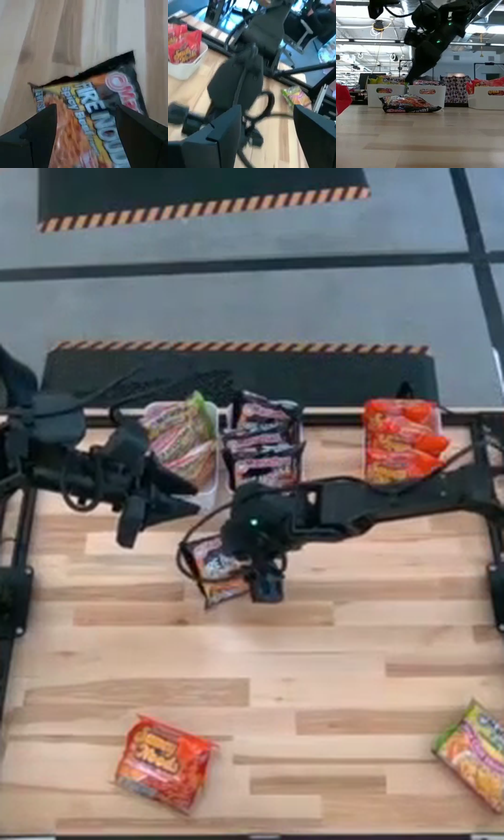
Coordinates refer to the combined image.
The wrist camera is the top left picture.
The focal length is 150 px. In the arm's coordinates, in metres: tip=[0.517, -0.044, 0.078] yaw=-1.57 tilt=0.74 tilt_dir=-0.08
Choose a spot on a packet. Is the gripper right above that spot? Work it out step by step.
Packet: at (90, 109)
Where the gripper would land: (80, 118)
Error right in the image ≈ 0.009 m
Error up in the image ≈ 0.008 m
Image right, in the arm's axes = (cos(yaw), sin(yaw)) = (cos(-1.57), sin(-1.57)) = (0.001, -1.000)
Image up, in the arm's axes = (-sin(yaw), cos(yaw)) = (1.000, 0.001)
Move = error right · image right + error up · image up = 0.009 · (0.001, -1.000) + 0.008 · (1.000, 0.001) = (0.008, -0.009) m
Goal = tip + move = (0.517, -0.044) + (0.008, -0.009) = (0.525, -0.053) m
Length of the move = √(0.008² + (-0.009)²) = 0.012 m
Lined up (within 0.02 m)? 0.012 < 0.02, so yes
